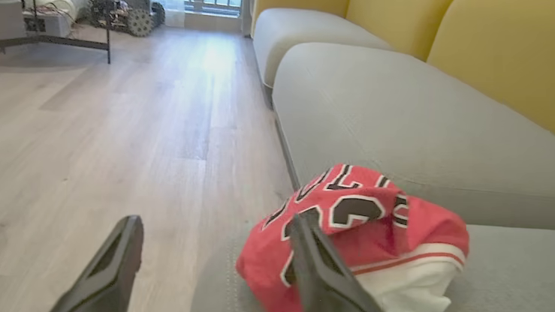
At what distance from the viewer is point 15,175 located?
1.017 metres

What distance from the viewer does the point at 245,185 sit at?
119.0 cm

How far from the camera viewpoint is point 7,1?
1850 mm

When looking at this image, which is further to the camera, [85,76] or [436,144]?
[85,76]

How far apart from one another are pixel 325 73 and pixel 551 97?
1.873ft

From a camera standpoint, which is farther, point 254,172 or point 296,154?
point 254,172

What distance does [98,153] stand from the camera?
120.4 cm

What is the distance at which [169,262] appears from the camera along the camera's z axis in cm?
83.5

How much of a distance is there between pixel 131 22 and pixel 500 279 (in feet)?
9.977

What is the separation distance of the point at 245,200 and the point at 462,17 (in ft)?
3.491

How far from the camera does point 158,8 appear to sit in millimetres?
3193

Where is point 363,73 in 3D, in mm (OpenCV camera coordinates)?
(249, -246, 1177)

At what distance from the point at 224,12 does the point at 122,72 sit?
1.841 meters

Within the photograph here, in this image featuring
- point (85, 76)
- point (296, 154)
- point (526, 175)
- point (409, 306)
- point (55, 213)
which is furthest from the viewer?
point (85, 76)

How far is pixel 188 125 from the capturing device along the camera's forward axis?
1.526 meters

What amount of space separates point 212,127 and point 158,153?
329mm

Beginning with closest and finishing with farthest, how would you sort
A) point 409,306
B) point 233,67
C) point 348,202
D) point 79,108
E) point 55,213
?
1. point 348,202
2. point 409,306
3. point 55,213
4. point 79,108
5. point 233,67

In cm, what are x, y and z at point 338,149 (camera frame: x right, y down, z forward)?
(12.4, -1.2, 81.9)

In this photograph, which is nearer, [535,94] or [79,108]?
[535,94]

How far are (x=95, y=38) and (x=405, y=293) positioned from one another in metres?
2.855

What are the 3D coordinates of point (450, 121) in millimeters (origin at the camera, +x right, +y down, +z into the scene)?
(375, -74, 895)

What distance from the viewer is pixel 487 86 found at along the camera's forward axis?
51.57 inches

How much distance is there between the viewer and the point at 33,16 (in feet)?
7.017
